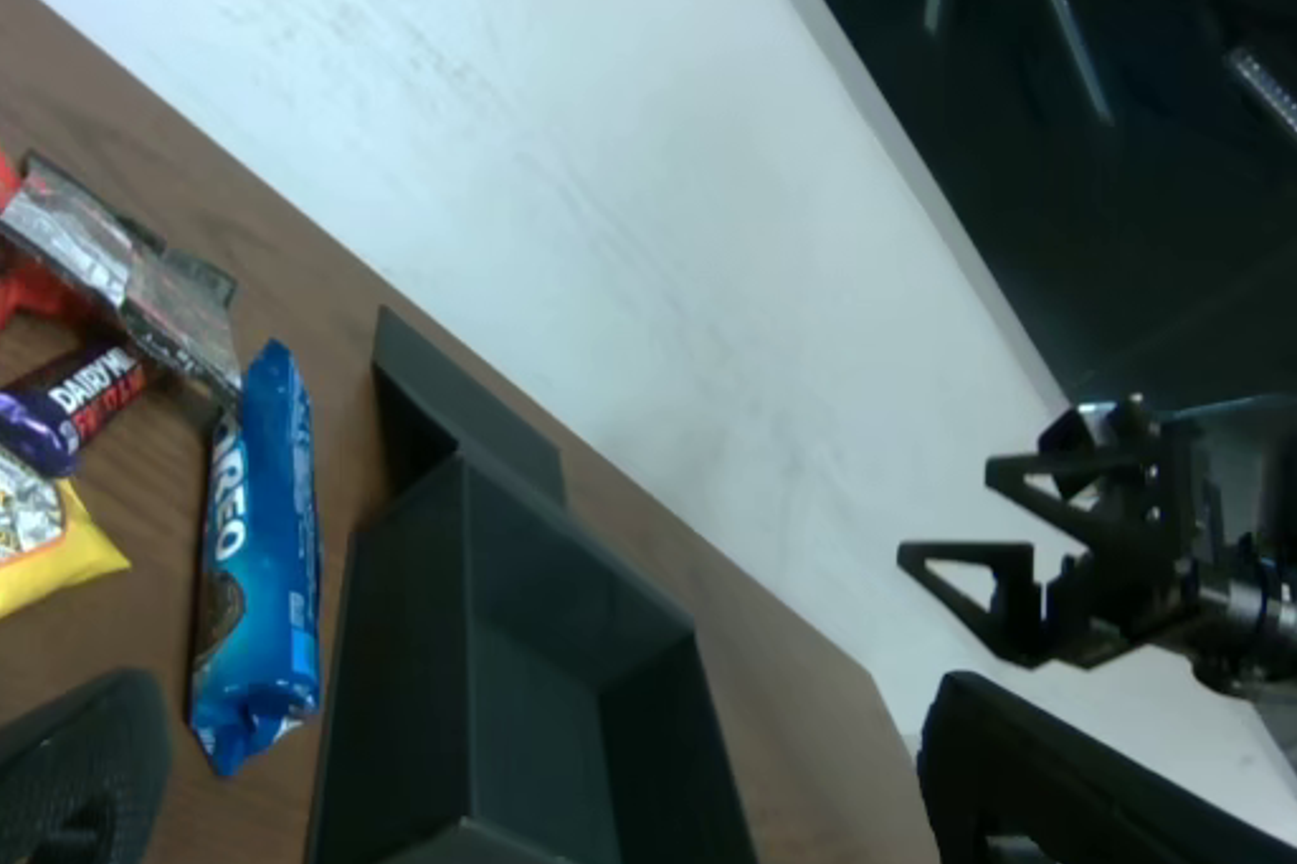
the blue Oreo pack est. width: 4 cm
